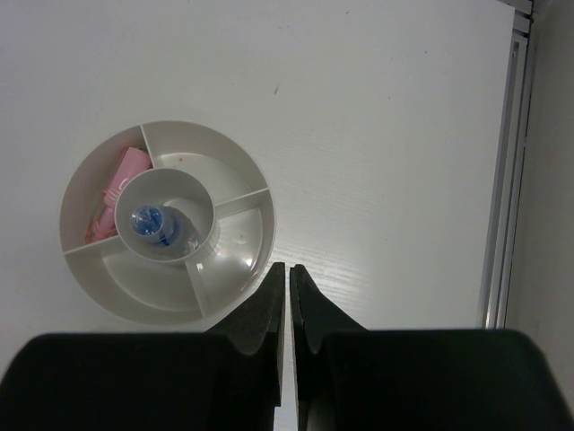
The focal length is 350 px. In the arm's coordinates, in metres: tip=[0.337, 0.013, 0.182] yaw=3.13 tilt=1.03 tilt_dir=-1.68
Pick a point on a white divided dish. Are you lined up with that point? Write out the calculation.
White divided dish: pixel (140, 298)
Where the gripper would land if it went straight down: (255, 276)
Error right in the image ≈ -0.100 m
Error up in the image ≈ -0.018 m
Image right, in the arm's axes = (cos(yaw), sin(yaw)) = (cos(3.13), sin(3.13)) = (-1.000, 0.012)
Image up, in the arm's axes = (-sin(yaw), cos(yaw)) = (-0.012, -1.000)
Move = error right × image right + error up × image up = -0.100 × (-1.000, 0.012) + (-0.018) × (-0.012, -1.000) = (0.100, 0.017) m
New position = tip + move = (0.337, 0.013) + (0.100, 0.017) = (0.437, 0.030) m
Distance to move = √(0.100² + 0.017²) = 0.101 m
Lined up (within 0.02 m)? 0.101 ≥ 0.02, so no
